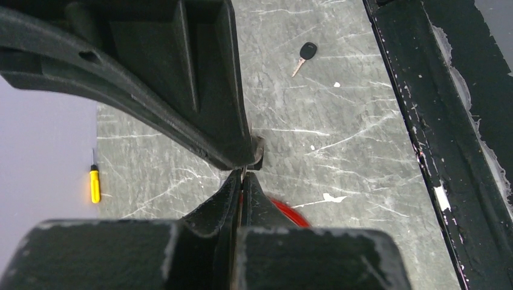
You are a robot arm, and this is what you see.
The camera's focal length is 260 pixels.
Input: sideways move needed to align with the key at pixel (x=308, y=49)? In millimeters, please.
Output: Estimate: 93 mm to the right.
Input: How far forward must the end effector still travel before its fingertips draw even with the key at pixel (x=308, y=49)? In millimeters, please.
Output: Roughly 328 mm ahead of the tips.
